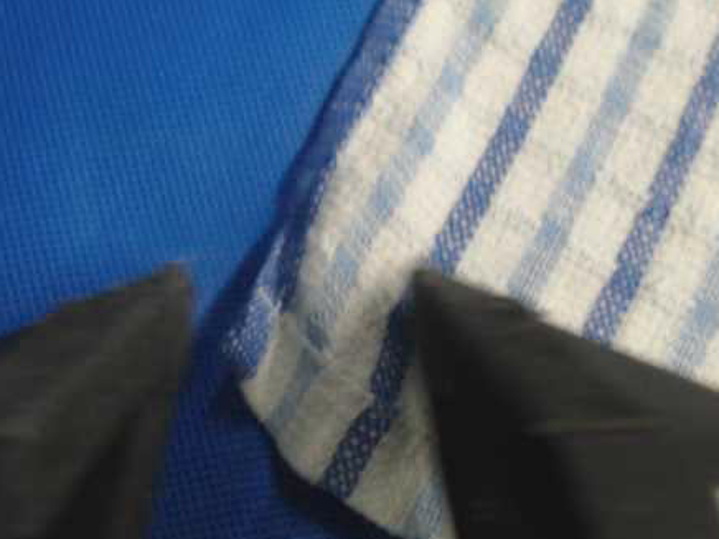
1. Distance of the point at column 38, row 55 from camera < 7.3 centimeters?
No.
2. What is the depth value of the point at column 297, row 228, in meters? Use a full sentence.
The depth of the point at column 297, row 228 is 0.169 meters.
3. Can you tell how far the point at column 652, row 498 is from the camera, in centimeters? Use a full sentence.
Relative to the camera, the point at column 652, row 498 sits at a depth of 9.0 centimeters.
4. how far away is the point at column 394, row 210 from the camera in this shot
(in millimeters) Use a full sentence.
Seen from the camera, the point at column 394, row 210 lies at a depth of 174 millimeters.
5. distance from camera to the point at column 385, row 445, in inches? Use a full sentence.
The point at column 385, row 445 lies at roughly 6.4 inches from the camera.
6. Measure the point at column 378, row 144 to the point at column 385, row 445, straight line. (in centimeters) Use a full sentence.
The direct distance between the point at column 378, row 144 and the point at column 385, row 445 works out to 5.0 centimeters.
